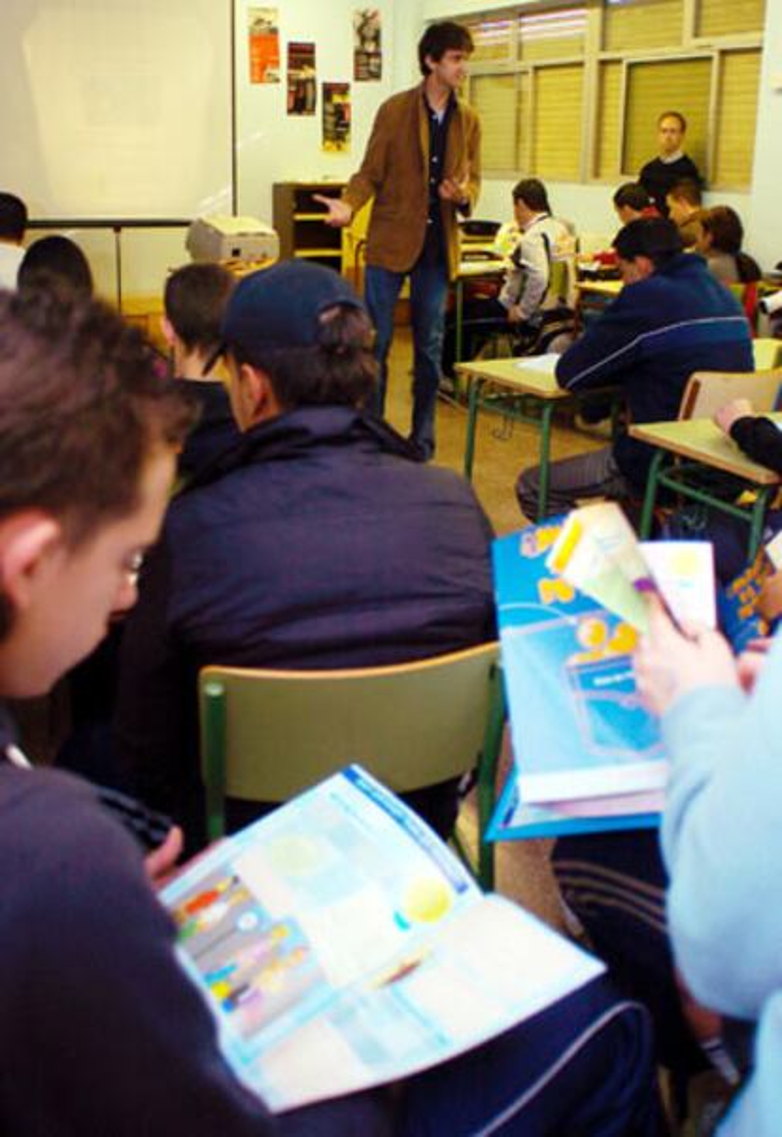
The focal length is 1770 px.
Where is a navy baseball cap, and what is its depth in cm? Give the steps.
Location: (282, 306)
Endpoints: (223, 333), (344, 280)
Apparent size = sqrt((344 - 223)^2 + (333 - 280)^2) = 132 px
True size ≈ 20.3 cm
Distance = focal length * true size / apparent size = 1770 * 20.3 / 132 = 272.2 cm
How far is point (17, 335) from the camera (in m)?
1.595
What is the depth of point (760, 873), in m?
1.705
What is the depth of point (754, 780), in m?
1.704
